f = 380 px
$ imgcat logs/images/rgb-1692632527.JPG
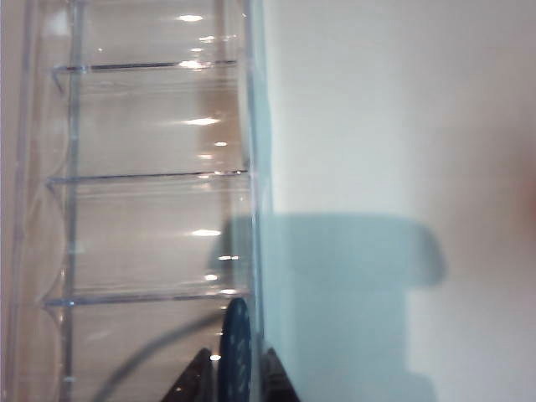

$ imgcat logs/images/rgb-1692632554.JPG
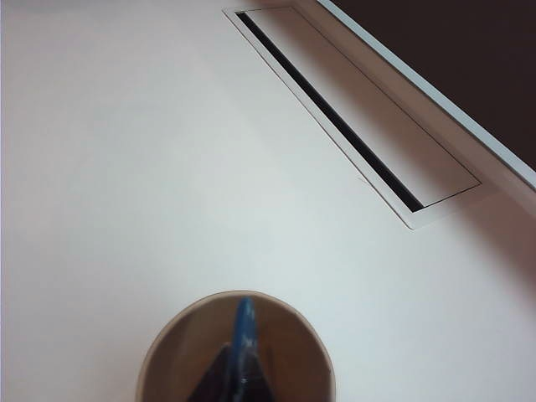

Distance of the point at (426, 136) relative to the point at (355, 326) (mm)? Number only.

235

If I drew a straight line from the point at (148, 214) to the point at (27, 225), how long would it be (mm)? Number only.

83

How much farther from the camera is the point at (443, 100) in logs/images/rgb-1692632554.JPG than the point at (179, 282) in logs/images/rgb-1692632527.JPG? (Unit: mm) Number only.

314

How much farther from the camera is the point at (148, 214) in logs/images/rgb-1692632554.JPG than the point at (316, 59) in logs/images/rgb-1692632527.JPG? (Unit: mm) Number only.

145

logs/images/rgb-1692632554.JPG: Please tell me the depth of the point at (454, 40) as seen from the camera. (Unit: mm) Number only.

385

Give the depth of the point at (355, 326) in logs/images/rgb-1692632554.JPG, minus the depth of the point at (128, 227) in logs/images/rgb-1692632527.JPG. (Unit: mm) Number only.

121

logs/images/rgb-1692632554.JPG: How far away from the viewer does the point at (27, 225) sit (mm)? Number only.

276

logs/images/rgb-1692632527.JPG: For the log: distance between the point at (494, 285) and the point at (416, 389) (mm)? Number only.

46

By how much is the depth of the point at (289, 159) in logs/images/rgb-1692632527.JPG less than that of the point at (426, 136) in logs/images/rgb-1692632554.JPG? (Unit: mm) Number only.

259

